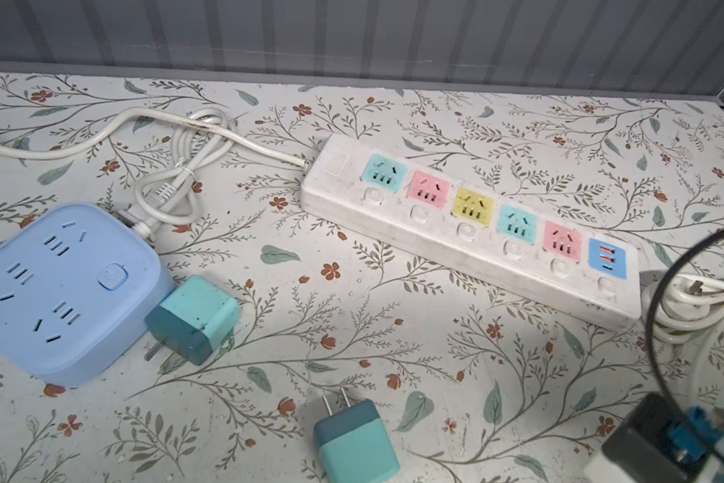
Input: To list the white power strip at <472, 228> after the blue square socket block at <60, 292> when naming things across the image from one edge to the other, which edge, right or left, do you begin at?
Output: Left.
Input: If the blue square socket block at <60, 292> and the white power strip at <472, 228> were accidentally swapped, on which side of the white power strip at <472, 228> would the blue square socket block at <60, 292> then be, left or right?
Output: Right.
